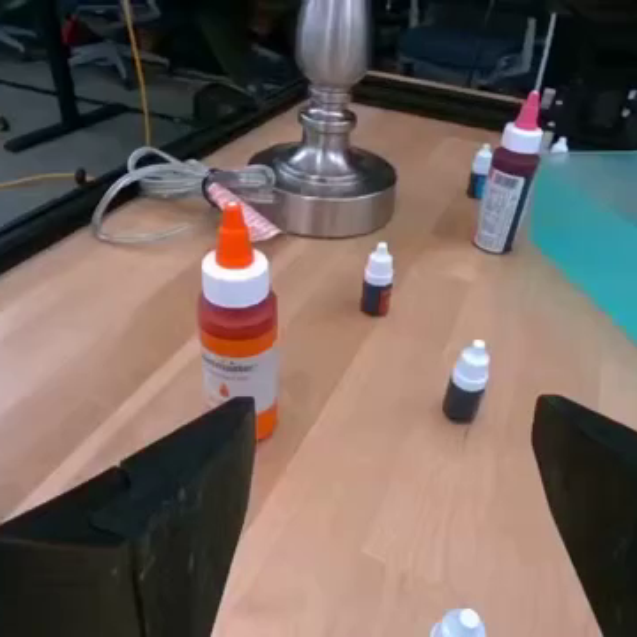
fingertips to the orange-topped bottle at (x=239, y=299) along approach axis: 12.6 centimeters.
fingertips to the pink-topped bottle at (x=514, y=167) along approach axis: 33.0 centimeters.
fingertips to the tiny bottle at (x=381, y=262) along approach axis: 25.3 centimeters.
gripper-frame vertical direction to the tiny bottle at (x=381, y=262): Down.
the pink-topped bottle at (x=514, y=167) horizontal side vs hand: Right.
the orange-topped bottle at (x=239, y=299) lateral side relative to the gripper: Left.
